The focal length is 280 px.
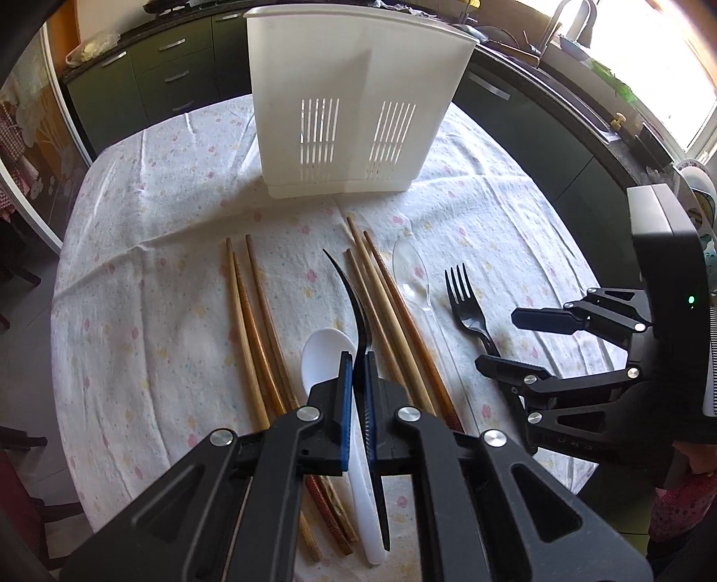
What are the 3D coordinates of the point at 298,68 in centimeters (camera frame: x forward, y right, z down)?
(11.7, -3.3, -12.9)

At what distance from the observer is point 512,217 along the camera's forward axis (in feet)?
0.857

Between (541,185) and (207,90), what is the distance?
1.784 m

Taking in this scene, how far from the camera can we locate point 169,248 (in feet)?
0.616

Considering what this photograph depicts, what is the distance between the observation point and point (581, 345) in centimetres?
20.8

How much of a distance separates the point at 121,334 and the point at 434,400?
0.778 ft

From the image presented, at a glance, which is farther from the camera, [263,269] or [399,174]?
[399,174]

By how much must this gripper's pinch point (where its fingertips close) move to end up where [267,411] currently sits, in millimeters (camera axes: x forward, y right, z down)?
(22, -54, 38)

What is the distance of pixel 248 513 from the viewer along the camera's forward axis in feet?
0.121

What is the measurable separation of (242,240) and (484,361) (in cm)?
19.8

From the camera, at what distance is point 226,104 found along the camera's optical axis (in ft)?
0.944

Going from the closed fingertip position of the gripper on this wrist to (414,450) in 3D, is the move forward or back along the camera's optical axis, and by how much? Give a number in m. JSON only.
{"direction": "back", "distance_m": 0.068}

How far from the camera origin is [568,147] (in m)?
0.400

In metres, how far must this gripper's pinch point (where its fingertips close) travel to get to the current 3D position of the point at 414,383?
0.060

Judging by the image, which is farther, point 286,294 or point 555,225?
point 555,225

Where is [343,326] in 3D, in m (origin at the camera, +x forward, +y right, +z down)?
(0.184, -0.009, 0.022)

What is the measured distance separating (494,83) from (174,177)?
0.693 m

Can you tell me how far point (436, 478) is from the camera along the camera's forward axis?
48mm

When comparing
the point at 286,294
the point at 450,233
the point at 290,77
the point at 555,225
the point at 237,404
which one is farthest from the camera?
the point at 555,225

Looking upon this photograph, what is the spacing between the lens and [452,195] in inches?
9.78

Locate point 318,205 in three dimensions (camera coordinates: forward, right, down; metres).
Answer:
(0.224, -0.032, -0.075)

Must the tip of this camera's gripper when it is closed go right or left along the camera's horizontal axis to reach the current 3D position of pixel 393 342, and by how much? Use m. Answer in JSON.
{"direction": "right", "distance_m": 0.025}

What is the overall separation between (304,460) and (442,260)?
195 mm

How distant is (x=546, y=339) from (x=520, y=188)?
19.8 cm

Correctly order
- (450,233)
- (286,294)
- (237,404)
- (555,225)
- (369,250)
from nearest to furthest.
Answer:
(237,404) < (286,294) < (369,250) < (450,233) < (555,225)

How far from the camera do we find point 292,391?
6.34 inches

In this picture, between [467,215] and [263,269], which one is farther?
[467,215]
